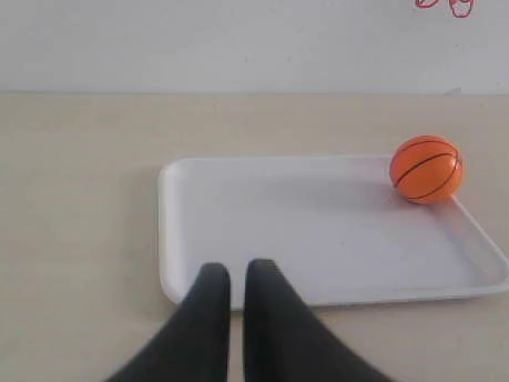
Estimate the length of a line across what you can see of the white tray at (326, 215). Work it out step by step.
True size ≈ 26.4 cm
Edge pixels: (160, 234), (483, 229)
Size in the image = sqrt((483 - 160)^2 + (234 - 229)^2) = 323 px
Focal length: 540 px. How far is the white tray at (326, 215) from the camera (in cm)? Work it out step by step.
Distance = focal length * true size / size in the image = 540 * 26.4 / 323 = 44.1 cm
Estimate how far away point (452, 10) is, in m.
0.655
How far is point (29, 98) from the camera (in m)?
0.655
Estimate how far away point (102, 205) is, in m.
0.468
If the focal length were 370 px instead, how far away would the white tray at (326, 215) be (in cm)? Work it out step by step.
Distance = focal length * true size / size in the image = 370 * 26.4 / 323 = 30.2 cm
